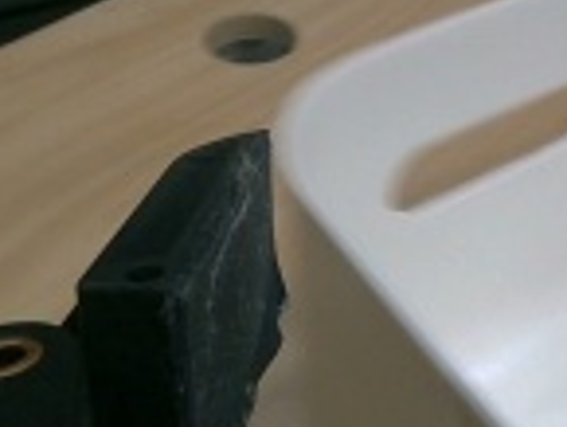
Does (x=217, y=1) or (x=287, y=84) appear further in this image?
(x=217, y=1)

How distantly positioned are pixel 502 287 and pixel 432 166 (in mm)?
105

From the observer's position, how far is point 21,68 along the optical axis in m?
0.449

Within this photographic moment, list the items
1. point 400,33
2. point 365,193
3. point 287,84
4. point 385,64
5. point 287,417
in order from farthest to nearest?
point 400,33 → point 287,84 → point 287,417 → point 365,193 → point 385,64

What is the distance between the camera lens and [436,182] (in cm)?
38.1

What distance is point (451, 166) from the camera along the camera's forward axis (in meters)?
0.388

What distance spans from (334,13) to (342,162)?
28.3cm

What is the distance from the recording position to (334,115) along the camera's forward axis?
0.208m

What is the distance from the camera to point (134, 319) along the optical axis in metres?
0.072

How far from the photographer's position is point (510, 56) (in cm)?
22.6

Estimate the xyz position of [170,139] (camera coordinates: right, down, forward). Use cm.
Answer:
(-5.1, -3.5, 40.7)

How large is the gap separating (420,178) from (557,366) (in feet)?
0.381

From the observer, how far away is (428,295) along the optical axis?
0.275m

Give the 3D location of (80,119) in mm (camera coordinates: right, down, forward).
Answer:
(-94, -45, 420)

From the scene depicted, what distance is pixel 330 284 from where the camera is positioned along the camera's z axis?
0.186 m

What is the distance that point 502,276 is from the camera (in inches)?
11.45

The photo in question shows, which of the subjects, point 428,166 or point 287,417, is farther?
point 428,166

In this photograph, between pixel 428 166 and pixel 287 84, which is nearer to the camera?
pixel 428 166

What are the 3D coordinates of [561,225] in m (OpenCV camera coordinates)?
(0.098, 0.004, 0.288)

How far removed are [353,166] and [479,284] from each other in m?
0.090

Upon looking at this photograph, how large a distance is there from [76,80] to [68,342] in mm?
385

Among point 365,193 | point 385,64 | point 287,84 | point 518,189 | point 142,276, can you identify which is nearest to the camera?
point 142,276

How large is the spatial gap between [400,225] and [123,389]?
0.181 metres
